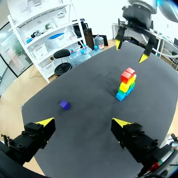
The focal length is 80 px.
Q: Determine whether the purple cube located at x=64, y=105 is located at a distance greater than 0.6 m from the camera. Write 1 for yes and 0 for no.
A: 0
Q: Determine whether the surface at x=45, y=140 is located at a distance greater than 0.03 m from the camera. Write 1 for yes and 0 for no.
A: 1
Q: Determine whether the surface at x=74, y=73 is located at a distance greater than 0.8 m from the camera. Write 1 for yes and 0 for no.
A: 0
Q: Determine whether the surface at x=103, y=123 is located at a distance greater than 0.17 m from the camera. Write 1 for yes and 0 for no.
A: 1
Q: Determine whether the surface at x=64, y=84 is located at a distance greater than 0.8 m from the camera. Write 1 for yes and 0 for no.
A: 0
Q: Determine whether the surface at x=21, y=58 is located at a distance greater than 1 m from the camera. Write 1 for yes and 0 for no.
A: 1
